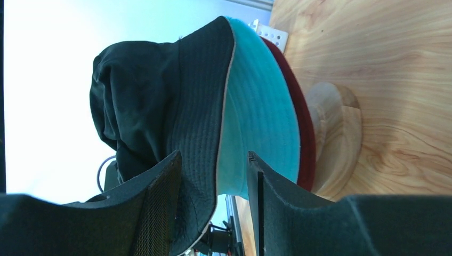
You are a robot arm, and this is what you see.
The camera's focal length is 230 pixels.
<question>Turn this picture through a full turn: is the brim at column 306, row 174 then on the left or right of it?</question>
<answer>right</answer>
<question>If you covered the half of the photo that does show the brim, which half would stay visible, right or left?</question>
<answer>left</answer>
